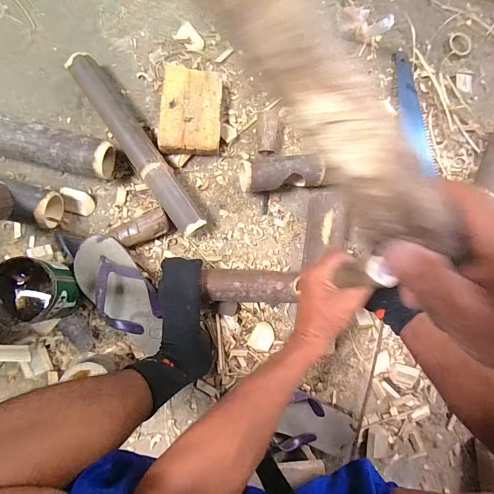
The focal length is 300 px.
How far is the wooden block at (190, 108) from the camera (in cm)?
57.4
